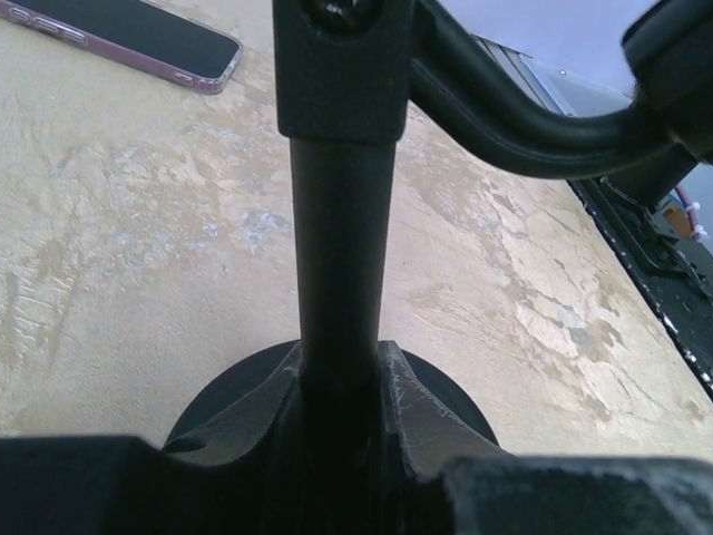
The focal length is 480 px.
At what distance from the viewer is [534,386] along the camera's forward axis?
0.245 meters

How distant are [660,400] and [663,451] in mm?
36

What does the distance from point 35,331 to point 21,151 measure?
10.1 cm

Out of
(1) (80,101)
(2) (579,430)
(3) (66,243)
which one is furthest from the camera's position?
(1) (80,101)

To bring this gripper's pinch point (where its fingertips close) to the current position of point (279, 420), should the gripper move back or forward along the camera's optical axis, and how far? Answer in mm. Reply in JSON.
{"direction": "back", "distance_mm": 57}

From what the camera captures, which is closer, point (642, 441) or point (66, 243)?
point (66, 243)

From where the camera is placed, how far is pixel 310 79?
6.8cm

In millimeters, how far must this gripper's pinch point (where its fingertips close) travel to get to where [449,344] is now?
108

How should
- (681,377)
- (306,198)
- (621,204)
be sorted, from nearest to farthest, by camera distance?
(306,198), (681,377), (621,204)

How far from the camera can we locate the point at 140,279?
20.5 centimetres

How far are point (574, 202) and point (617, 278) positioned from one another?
0.285 ft

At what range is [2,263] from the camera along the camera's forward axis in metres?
0.188

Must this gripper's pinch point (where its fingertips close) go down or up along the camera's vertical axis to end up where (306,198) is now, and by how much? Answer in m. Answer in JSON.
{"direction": "up", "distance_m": 0.038}

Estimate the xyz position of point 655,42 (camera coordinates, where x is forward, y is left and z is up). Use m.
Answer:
(0.077, -0.049, 0.037)

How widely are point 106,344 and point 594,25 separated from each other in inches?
27.28

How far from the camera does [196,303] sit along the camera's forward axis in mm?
207

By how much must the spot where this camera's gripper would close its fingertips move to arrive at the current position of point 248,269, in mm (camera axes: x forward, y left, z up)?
(81, 49, 26)

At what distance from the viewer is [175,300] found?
20.4cm

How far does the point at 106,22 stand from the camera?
1.006ft

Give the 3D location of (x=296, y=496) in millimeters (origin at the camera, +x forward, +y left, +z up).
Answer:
(110, 14, -53)

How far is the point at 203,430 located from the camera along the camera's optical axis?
85mm

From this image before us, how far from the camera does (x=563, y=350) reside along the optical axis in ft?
0.891

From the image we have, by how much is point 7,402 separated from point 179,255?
8.6 centimetres

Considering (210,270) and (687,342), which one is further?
(687,342)

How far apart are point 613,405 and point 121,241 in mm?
264

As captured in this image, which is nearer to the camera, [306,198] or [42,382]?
[306,198]

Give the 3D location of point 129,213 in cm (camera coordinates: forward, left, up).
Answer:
(22.6, 10.5, 2.5)
